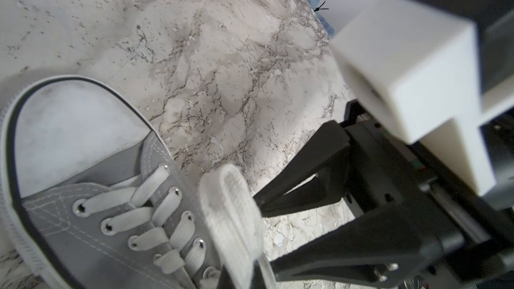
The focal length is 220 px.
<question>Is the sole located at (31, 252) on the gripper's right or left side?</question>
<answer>left</answer>
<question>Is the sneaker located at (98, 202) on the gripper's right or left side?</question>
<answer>left</answer>
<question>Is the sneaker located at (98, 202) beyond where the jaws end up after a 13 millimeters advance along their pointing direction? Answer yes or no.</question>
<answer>yes</answer>
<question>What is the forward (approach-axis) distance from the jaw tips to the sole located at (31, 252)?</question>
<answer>0.4 inches</answer>
